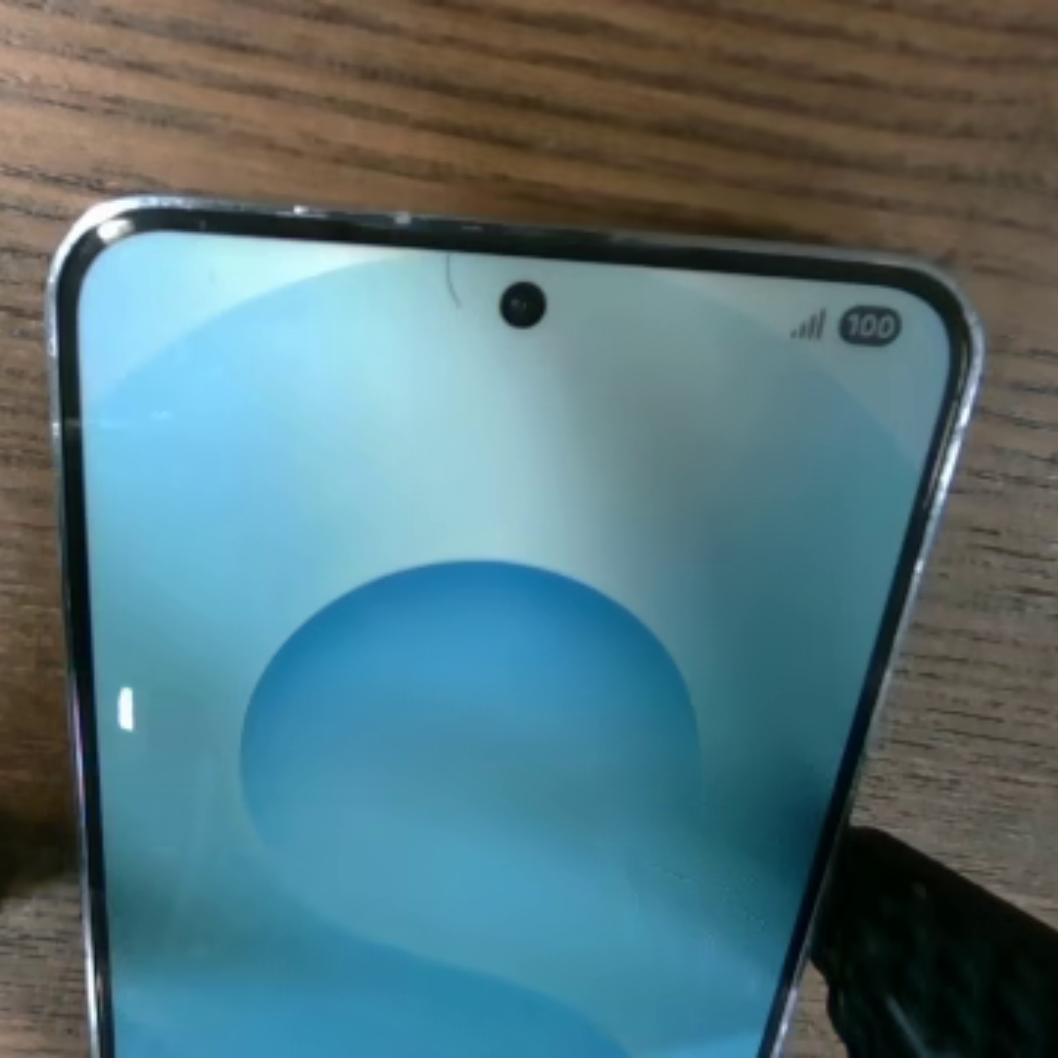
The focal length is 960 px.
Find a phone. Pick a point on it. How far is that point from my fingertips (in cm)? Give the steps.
Where the fingertips would meet: at (401, 869), depth ≈ 9.5 cm
Phone: at (509, 474), depth ≈ 7.6 cm
Ahead = object depth − fingertip depth = 7.6 − 9.5 = -1.9 cm
Right of the fingertips ≈ 0.9 cm
Down from the fingertips ≈ -3.8 cm
Straight-line distance = √(ahead² + right² + down²) = √((-1.9)² + 0.9² + (-3.8)²) = 4.3 cm
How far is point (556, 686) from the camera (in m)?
0.082
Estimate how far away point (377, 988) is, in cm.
9.3
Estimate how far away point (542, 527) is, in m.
0.077
